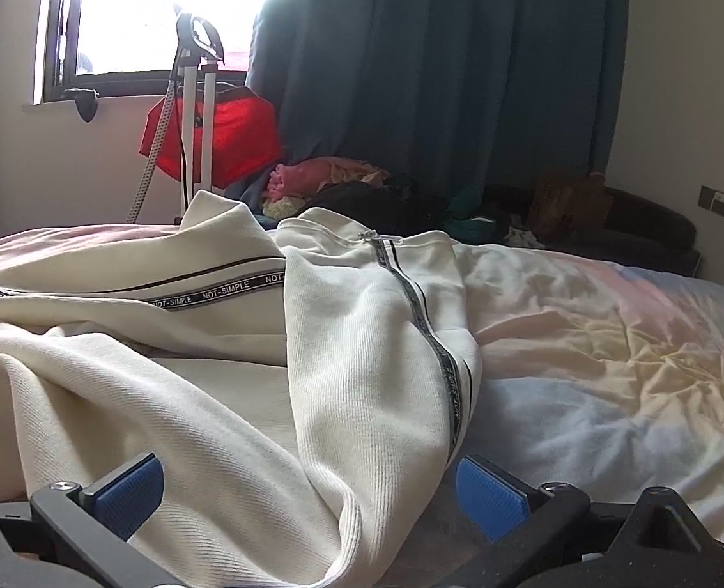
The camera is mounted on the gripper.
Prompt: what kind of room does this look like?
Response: a bedroom

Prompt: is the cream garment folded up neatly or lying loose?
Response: It's lying loose and rumpled, not neatly folded.

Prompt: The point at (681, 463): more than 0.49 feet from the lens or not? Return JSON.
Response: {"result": true}

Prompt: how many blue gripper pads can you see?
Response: two

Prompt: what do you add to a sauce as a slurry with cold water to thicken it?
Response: cornstarch

